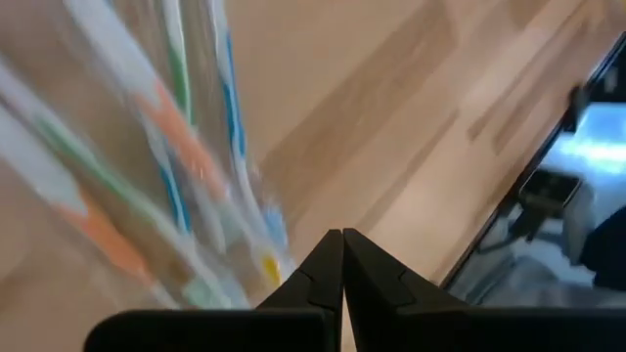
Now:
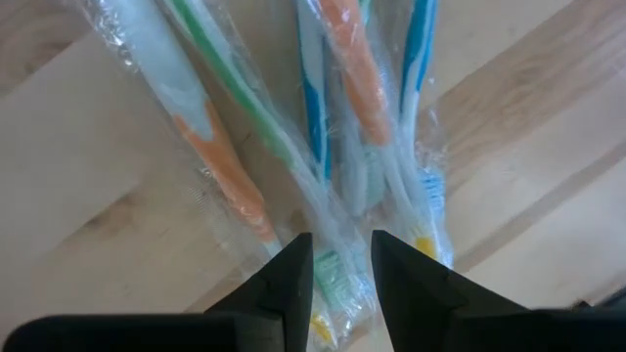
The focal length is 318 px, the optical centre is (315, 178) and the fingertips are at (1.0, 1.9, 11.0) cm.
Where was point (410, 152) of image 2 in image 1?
[250, 200]
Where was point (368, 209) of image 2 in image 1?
[227, 247]
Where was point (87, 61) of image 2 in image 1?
out of view
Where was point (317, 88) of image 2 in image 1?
[166, 167]
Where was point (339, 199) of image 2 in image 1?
[204, 245]
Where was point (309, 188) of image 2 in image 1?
[176, 239]
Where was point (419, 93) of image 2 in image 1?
[244, 158]
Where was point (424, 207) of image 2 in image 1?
[267, 239]
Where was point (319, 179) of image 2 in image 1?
[182, 232]
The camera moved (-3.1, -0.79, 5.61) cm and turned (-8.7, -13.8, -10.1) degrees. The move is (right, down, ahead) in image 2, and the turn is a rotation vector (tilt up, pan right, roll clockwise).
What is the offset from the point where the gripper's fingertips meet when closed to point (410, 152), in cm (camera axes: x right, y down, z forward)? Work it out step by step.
In image 1: (250, 200)
Lens distortion: small
Without the rotation = (250, 200) rotated by (8.7, 13.8, 10.1) degrees = (329, 147)
Disparity in x = 329 − 410 = -81 px
Pixels from centre = 329 − 315 = 14 px
Depth = (focal length × move right − pixels from centre × move ahead) / disparity = (318 × (-3.1) − 14 × 5.61) / (-81) = (-985.8 − 78.54) / (-81) = -1064.34 / (-81) = 13.1 cm
Right of the camera = (x − centre x) × depth / focal length = (410 − 315) × 13.1 / 318 = 3.9 cm
Down from the camera = (y − centre y) × depth / focal length = (152 − 178) × 13.1 / 318 = -1.1 cm
From the fingertips = (right, down, depth) − fingertips = (3.9, -1.1, 13.1) − (1.0, 1.9, 11.0) = (2.9, -3.0, 2.1) cm
Between the fingers? no
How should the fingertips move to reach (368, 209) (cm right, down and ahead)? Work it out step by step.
In image 1: (227, 247)
Lens distortion: small
Without the rotation = (227, 247) rotated by (8.7, 13.8, 10.1) degrees = (300, 187)
Disparity in x = 300 − 368 = -68 px
Pixels from centre = 300 − 315 = -15 px
Depth = (focal length × move right − pixels from centre × move ahead) / disparity = (318 × (-3.1) − (-15) × 5.61) / (-68) = (-985.8 − (-84.15)) / (-68) = -901.65 / (-68) = 13.3 cm
Right of the camera = (x − centre x) × depth / focal length = (368 − 315) × 13.3 / 318 = 2.2 cm
Down from the camera = (y − centre y) × depth / focal length = (209 − 178) × 13.3 / 318 = 1.3 cm
From the fingertips = (right, down, depth) − fingertips = (2.2, 1.3, 13.3) − (1.0, 1.9, 11.0) = (1.2, -0.6, 2.3) cm
Between the fingers? no
